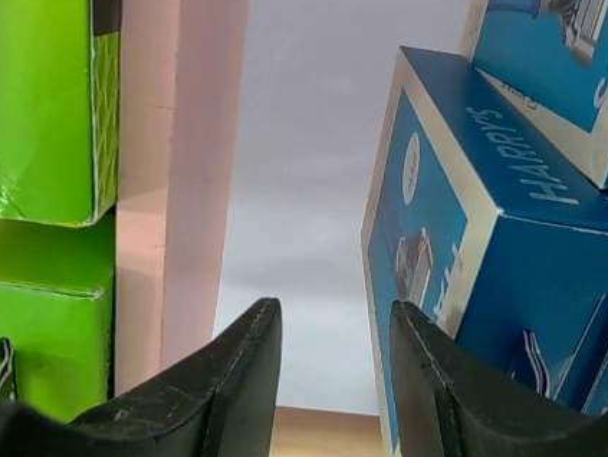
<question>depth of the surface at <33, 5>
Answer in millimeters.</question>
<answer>approx. 128 mm</answer>
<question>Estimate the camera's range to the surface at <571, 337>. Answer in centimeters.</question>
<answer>approx. 13.9 cm</answer>
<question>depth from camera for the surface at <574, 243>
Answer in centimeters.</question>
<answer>approx. 12.7 cm</answer>
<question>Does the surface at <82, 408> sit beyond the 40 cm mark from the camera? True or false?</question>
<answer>false</answer>
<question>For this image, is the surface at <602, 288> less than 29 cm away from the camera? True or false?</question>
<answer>true</answer>
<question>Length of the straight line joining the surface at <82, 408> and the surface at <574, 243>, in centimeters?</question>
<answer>approx. 15.4 cm</answer>
